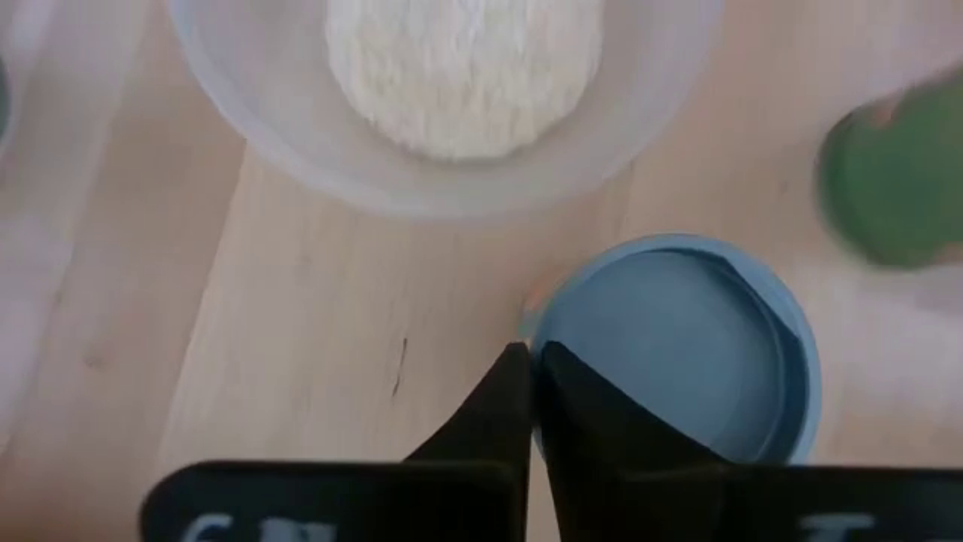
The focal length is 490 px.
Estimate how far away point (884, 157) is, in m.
0.158
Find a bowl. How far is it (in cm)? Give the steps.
Pixel: (677, 315)
Edges: (578, 270), (819, 401)
Span in the image = √((819 - 578)² + (401 - 270)²) = 274 px
Physical span ≈ 6.5 cm
Depth = focal length × physical span / span in the image = 490 × 6.5 / 274 = 11.6 cm
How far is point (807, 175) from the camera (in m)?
0.188
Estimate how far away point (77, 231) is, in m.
0.173
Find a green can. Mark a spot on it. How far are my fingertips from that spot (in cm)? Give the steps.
Where the fingertips would meet: at (530, 361), depth ≈ 11.0 cm
Green can: at (891, 155), depth ≈ 15.6 cm
Forward = object depth - fingertip depth = 15.6 - 11.0 = 4.6 cm
Right of the fingertips ≈ 12.1 cm
Down from the fingertips ≈ -5.8 cm
Distance = √(forward² + right² + down²) = √(4.6² + 12.1² + (-5.8)²) = 14.2 cm
